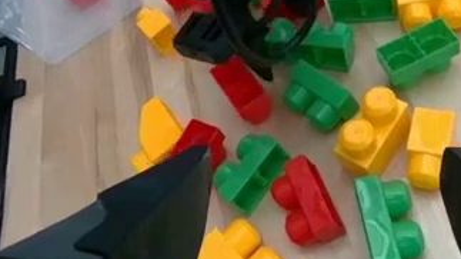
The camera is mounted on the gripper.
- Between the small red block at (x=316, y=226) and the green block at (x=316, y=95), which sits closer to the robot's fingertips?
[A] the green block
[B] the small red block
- [B]
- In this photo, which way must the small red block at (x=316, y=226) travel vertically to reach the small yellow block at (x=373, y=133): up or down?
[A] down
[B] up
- [B]
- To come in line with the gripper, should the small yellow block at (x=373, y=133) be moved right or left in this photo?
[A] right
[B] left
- [B]
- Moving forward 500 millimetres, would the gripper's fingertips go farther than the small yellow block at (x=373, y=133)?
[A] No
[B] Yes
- [B]
